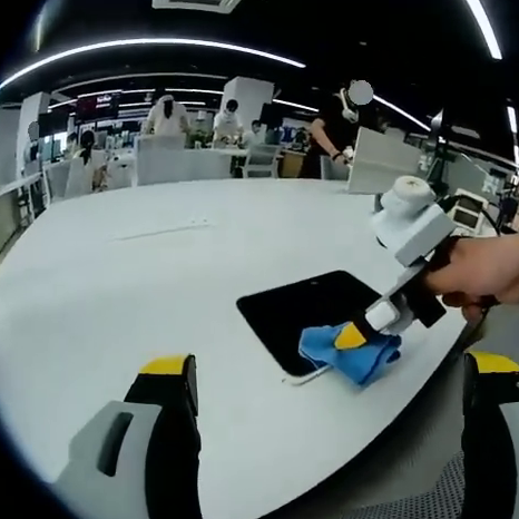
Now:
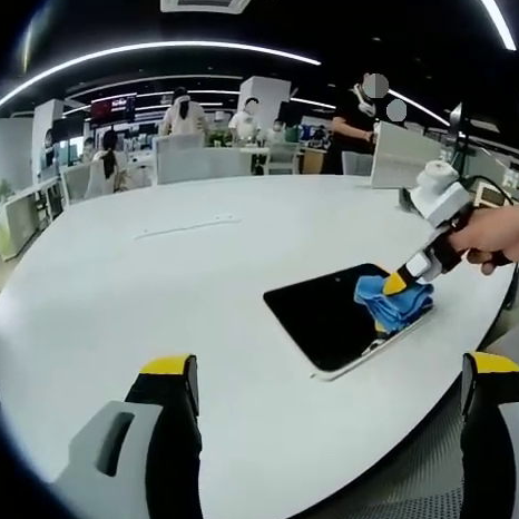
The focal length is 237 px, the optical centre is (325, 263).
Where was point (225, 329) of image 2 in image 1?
[201, 334]
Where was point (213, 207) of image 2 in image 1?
[191, 211]
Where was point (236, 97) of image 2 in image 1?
[219, 97]
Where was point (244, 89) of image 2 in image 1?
[228, 89]
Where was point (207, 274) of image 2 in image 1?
[184, 279]
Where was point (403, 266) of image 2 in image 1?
moved
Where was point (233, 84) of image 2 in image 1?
[217, 83]
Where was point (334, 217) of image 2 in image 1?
[310, 223]
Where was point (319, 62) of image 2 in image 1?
[304, 65]
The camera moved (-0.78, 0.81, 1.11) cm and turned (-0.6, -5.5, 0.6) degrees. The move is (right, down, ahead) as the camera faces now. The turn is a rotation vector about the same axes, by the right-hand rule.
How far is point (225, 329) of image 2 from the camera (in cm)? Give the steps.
Same point in image 1: (201, 334)
Lens distortion: too large to triangulate
Depth ≈ 28.4 cm
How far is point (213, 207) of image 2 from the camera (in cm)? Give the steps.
Same point in image 1: (191, 211)
Lens distortion: too large to triangulate
Depth ≈ 71.1 cm
